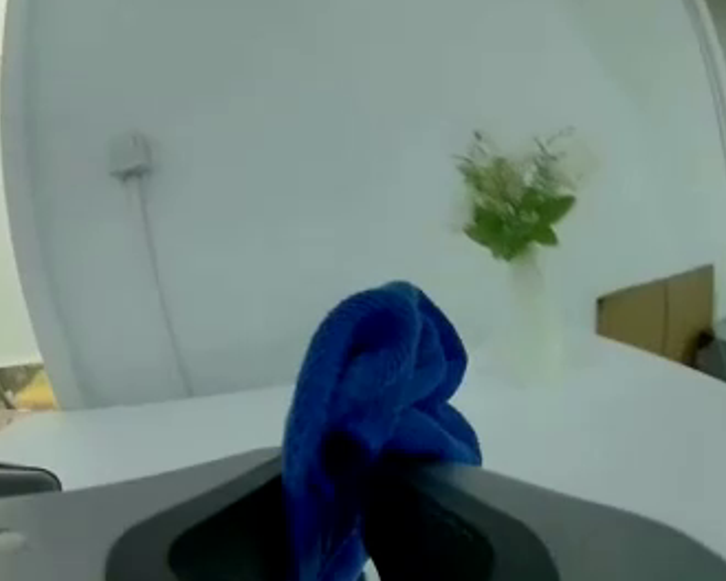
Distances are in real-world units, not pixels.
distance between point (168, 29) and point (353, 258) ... 67.8 cm
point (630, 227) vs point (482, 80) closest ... point (482, 80)
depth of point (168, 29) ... 55.7 cm
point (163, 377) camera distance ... 68.7 cm
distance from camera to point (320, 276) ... 69.9 cm
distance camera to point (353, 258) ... 70.1 cm
